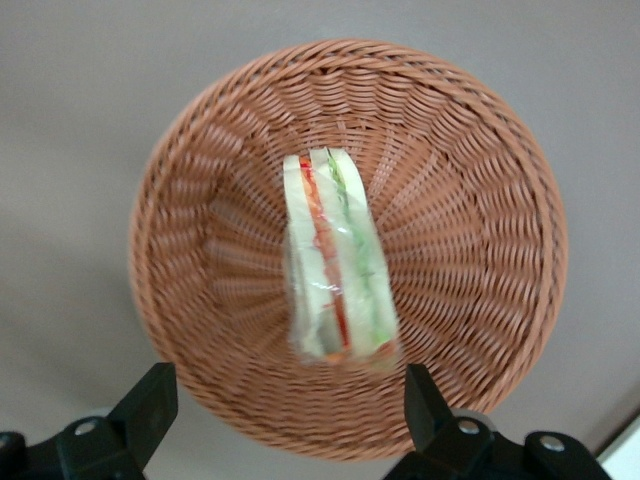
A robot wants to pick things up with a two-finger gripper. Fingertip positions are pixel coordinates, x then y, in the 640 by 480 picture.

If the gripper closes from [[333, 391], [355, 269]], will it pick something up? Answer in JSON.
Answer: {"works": false, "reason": "slips"}

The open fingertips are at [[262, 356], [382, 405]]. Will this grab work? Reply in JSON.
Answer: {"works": false, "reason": "misses"}

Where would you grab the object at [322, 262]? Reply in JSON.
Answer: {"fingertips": [[277, 315], [419, 308]]}

